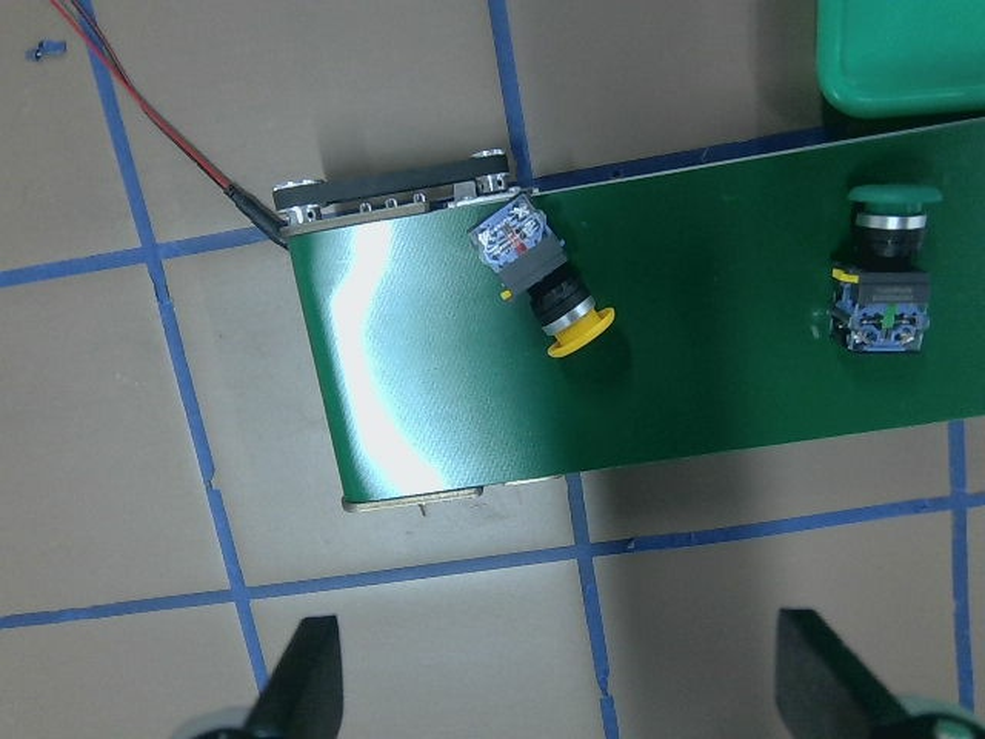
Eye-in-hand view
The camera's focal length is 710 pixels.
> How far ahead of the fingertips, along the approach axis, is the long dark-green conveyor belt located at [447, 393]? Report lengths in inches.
8.8 in
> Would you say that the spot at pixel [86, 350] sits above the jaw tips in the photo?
yes
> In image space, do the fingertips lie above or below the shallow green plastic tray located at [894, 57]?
below
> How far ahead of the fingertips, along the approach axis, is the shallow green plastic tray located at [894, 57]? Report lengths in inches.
10.3 in
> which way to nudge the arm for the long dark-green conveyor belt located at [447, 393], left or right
left
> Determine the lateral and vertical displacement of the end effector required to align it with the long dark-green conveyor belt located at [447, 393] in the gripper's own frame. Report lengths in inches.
1.6 in to the left, 0.8 in up
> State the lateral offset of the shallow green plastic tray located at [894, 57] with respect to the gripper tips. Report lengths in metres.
0.208 m to the right
